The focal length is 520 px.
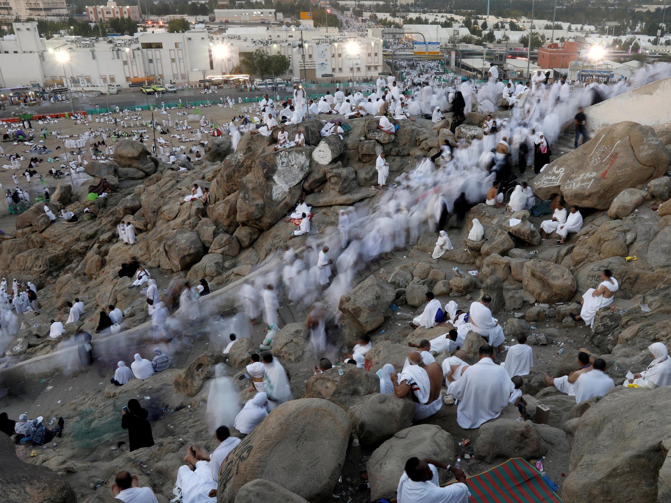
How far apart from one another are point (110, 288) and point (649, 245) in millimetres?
14109

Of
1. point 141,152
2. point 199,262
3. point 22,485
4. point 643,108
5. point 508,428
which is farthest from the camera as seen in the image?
point 141,152

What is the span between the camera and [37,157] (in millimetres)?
34178

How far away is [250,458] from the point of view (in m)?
4.67

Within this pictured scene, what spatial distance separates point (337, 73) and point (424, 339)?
5186 cm

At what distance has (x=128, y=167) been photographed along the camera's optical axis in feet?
75.5

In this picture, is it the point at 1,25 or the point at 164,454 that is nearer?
the point at 164,454

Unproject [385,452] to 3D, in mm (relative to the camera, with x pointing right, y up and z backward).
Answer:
(478, -1928, -4868)

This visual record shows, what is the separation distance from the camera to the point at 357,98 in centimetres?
1917

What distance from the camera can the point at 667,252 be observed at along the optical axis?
835cm

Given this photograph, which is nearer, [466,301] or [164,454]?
[164,454]

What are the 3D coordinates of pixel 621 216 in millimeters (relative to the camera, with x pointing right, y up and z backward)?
(5522, 682, -9621)

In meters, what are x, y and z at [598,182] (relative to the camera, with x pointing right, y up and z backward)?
(5.42, 1.41, -10.31)

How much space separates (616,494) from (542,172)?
32.7ft

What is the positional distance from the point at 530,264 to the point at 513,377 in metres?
3.16

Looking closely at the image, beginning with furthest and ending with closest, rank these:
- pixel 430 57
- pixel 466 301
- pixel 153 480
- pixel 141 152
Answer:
pixel 430 57
pixel 141 152
pixel 466 301
pixel 153 480

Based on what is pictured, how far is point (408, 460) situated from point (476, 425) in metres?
1.90

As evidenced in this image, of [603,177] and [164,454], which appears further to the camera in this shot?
[603,177]

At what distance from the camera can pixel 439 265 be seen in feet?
37.5

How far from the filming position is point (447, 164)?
13611 mm

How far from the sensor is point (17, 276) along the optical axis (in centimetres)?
1917

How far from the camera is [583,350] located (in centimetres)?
629

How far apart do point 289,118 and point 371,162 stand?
3.32 metres
